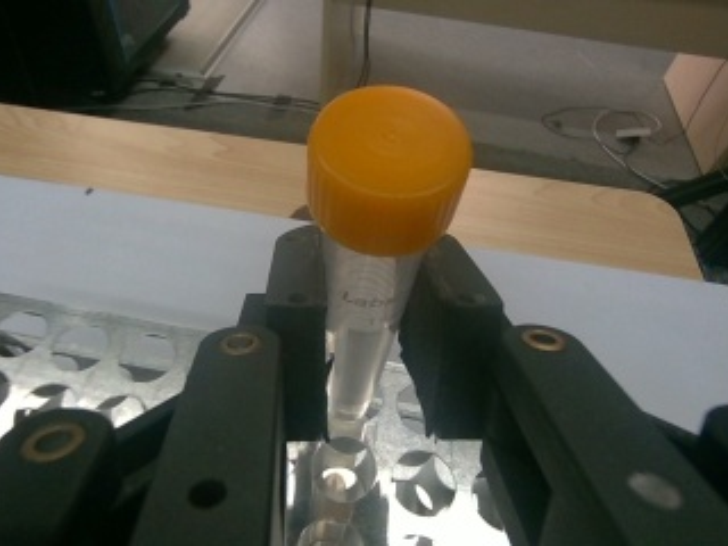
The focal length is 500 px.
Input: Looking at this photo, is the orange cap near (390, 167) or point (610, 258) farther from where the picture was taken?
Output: point (610, 258)
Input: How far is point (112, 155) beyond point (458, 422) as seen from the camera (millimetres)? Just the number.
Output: 276
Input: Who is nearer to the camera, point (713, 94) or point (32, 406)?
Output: point (32, 406)
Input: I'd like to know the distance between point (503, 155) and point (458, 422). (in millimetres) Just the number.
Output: 1510
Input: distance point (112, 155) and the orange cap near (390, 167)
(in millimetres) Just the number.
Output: 368
